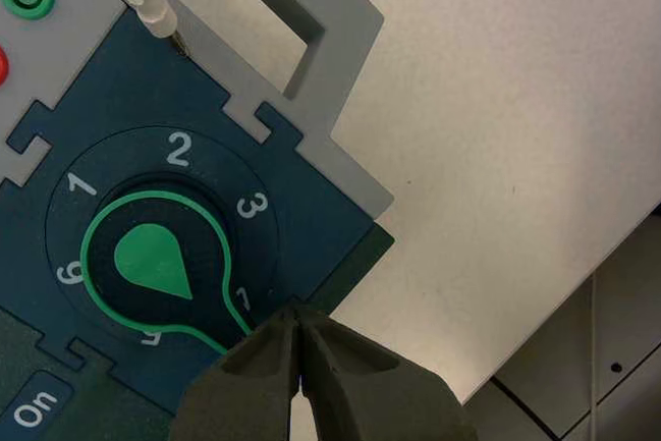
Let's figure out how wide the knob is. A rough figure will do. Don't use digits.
four centimetres
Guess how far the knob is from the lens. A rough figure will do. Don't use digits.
twelve centimetres
